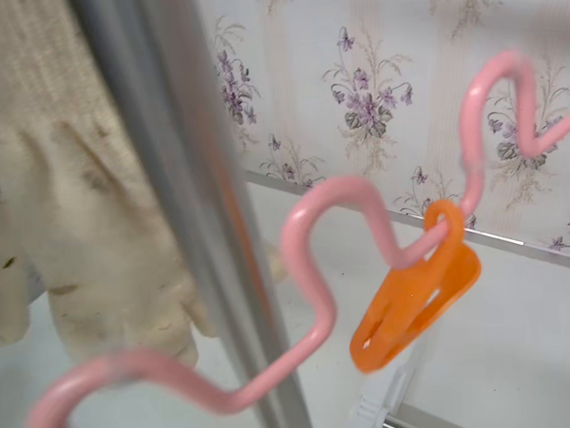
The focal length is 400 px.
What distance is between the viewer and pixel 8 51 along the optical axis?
165 millimetres

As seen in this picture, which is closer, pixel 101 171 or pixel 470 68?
pixel 101 171

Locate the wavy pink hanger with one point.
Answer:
[211, 394]

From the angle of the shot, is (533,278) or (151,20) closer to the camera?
(151,20)

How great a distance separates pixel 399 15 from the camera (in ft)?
1.604

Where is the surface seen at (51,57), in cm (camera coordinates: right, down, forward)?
(-7.3, -4.7, 16.6)

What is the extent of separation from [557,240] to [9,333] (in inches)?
22.76

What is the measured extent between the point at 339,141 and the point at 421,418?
397mm

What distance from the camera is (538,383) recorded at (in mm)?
339

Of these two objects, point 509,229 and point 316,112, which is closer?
point 509,229

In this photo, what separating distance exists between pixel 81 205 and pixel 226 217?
3.97 inches

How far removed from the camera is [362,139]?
600mm

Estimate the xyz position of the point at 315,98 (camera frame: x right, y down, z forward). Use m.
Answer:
(0.051, -0.151, 0.605)

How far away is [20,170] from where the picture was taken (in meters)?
0.180

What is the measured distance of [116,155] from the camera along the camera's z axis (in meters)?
0.185

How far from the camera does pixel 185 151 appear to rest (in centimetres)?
9.9

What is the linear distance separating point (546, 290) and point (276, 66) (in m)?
0.453

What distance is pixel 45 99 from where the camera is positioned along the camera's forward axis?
17.2 centimetres
